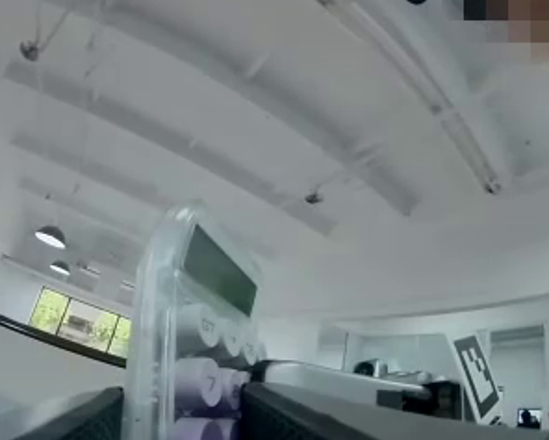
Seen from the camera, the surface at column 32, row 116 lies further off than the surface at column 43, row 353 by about 2.31 m.
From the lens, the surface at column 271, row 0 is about 1.99 m away.
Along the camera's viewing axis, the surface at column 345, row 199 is 4.12 m out.
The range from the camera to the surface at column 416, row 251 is 3.69 m.
